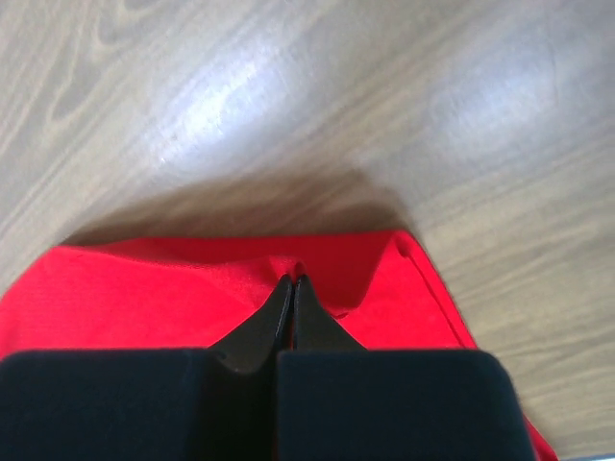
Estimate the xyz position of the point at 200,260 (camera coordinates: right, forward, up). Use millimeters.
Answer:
(-67, 229, -17)

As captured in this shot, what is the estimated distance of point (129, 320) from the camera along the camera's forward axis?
29.2 cm

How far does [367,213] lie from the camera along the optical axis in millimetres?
201

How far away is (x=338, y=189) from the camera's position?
0.643 ft

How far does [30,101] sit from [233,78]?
4.71 inches

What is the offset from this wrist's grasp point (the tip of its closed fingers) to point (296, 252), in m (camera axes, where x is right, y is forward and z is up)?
(-0.002, 0.064, 0.009)

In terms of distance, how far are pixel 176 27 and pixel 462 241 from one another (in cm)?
17.3

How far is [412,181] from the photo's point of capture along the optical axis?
0.610ft

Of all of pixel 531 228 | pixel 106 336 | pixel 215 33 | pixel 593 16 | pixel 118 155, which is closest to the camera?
pixel 593 16

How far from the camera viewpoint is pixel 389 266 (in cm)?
21.4

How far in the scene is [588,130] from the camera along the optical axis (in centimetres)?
15.8

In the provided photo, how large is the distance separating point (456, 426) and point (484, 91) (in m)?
0.161

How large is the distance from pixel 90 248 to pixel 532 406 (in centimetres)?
32.2

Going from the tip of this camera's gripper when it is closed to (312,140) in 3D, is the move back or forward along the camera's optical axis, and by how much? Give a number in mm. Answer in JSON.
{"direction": "forward", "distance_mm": 35}

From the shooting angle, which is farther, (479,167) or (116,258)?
(116,258)

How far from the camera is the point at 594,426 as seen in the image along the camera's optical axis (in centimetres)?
25.8

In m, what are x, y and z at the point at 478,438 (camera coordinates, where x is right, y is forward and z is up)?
(0.013, 0.029, -0.016)

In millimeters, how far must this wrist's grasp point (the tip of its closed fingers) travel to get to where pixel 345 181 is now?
67

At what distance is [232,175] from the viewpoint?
0.203 metres

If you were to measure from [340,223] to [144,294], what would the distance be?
159mm

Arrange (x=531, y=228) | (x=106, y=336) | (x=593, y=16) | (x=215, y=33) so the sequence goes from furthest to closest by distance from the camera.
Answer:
(x=106, y=336) > (x=531, y=228) > (x=215, y=33) > (x=593, y=16)

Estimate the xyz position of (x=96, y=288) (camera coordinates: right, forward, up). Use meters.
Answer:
(-0.159, 0.279, -0.042)

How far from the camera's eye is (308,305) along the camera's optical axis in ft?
0.356

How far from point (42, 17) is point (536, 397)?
36.0cm

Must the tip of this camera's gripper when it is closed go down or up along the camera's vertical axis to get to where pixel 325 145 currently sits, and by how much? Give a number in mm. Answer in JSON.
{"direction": "up", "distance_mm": 62}

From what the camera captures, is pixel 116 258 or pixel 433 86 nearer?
pixel 433 86

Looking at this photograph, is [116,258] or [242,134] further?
[116,258]
